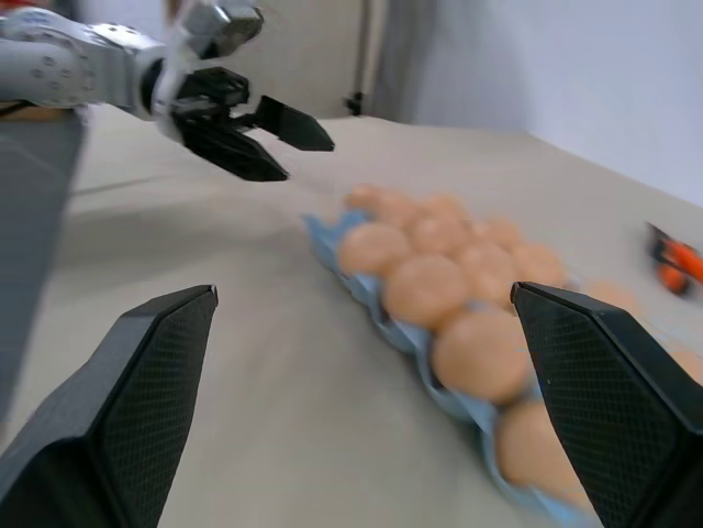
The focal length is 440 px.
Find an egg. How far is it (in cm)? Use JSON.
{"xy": [479, 358], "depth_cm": 18.7}
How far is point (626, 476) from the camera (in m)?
0.06
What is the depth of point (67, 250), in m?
0.29
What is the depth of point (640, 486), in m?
0.06
